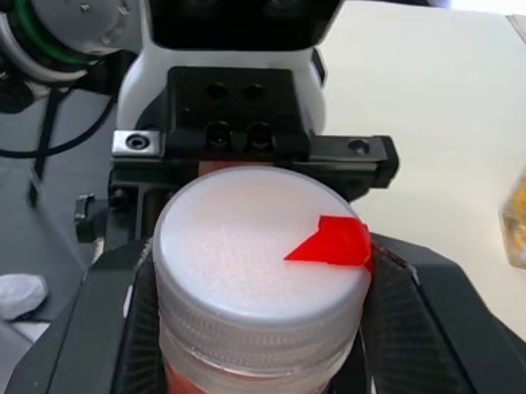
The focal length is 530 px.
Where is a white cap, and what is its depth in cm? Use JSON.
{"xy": [256, 324], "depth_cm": 7.9}
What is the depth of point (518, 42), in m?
0.545
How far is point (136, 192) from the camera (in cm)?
13.9
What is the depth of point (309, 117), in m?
0.146
